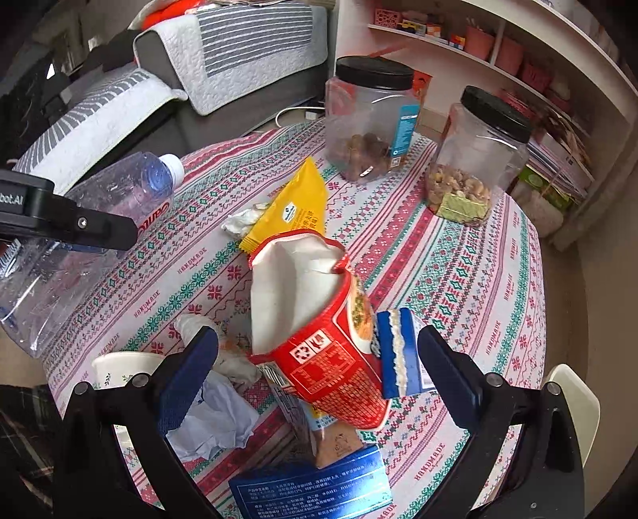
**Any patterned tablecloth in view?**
Yes

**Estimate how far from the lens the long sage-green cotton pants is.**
This photo doesn't show any long sage-green cotton pants.

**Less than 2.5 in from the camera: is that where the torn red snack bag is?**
No

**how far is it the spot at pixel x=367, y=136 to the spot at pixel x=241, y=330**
About 10.1 in, straight-line.

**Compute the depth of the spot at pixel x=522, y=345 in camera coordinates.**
Close to 8.0 in.

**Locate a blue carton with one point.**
x=399, y=355

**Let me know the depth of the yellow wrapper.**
Roughly 9.8 in.

